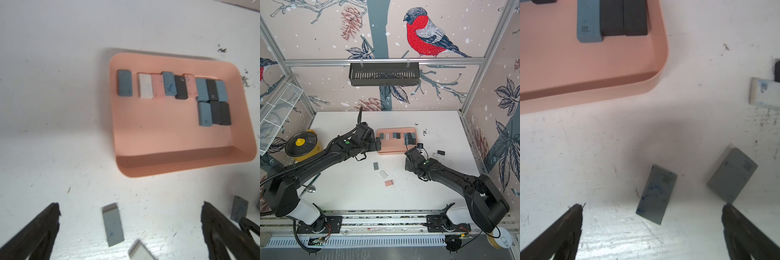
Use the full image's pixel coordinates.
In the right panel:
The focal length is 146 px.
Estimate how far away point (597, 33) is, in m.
0.15
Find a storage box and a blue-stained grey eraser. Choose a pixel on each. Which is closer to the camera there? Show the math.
Storage box: at (535, 67), depth ≈ 15.9 cm
Blue-stained grey eraser: at (657, 194), depth ≈ 13.5 cm
Depths: 13.5 < 15.9
Answer: blue-stained grey eraser
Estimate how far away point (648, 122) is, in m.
0.15
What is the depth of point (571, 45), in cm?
16.2
